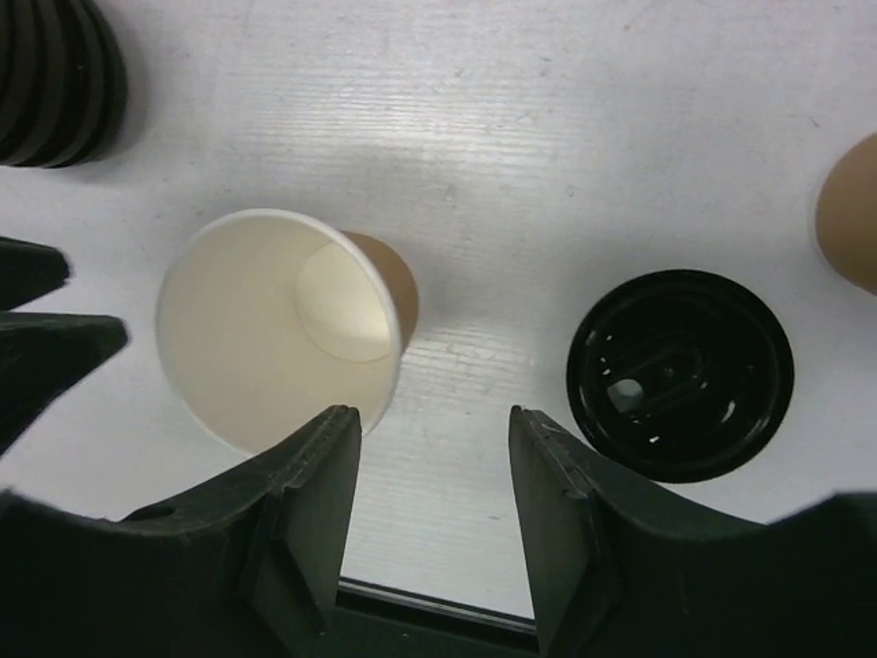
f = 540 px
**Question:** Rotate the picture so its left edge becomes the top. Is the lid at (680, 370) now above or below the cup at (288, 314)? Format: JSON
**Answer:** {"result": "below"}

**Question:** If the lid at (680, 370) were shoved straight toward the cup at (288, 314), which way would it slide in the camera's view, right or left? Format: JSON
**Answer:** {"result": "left"}

